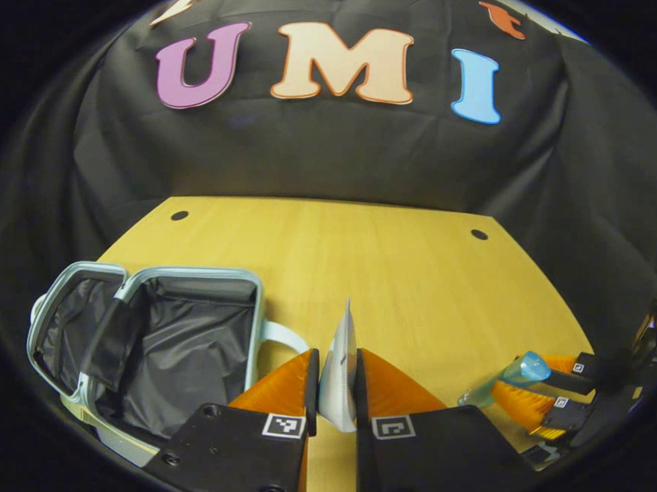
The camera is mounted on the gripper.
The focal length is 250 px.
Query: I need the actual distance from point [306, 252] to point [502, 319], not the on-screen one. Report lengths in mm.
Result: About 399 mm.
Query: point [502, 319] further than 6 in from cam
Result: Yep.
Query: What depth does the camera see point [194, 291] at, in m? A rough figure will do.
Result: About 0.31 m.
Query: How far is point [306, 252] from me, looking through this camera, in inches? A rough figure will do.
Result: About 19 in.
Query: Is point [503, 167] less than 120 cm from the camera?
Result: Yep.
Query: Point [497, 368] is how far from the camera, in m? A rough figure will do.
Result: About 0.25 m.
